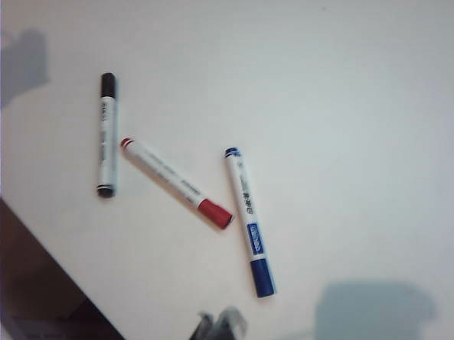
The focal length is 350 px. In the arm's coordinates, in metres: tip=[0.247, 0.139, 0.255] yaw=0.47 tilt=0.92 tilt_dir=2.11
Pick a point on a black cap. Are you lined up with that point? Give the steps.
Black cap: at (108, 85)
Spot straight below the gripper: (266, 317)
Gap right in the image ≈ -0.176 m
Gap up in the image ≈ 0.239 m
Image right, in the arm's axes = (cos(yaw), sin(yaw)) = (cos(0.47), sin(0.47)) = (0.892, 0.453)
Image up, in the arm's axes = (-sin(yaw), cos(yaw)) = (-0.453, 0.892)
Move = gap right × image right + gap up × image up = -0.176 × (0.892, 0.453) + 0.239 × (-0.453, 0.892) = (-0.265, 0.133) m
Target = tip + move = (0.247, 0.139) + (-0.265, 0.133) = (-0.018, 0.272) m
Length of the move = √((-0.265)² + 0.133²) = 0.297 m
Lined up (within 0.02 m)? 0.297 ≥ 0.02, so no
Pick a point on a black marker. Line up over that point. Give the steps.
Black marker: at (106, 189)
Spot straight below the gripper: (266, 317)
Gap right in the image ≈ -0.160 m
Gap up in the image ≈ 0.117 m
Image right, in the arm's axes = (cos(yaw), sin(yaw)) = (cos(0.47), sin(0.47)) = (0.892, 0.453)
Image up, in the arm's axes = (-sin(yaw), cos(yaw)) = (-0.453, 0.892)
Move = gap right × image right + gap up × image up = -0.160 × (0.892, 0.453) + 0.117 × (-0.453, 0.892) = (-0.196, 0.032) m
Target = tip + move = (0.247, 0.139) + (-0.196, 0.032) = (0.051, 0.171) m
Length of the move = √((-0.196)² + 0.032²) = 0.199 m
Already lined up (within 0.02 m)? 0.199 ≥ 0.02, so no
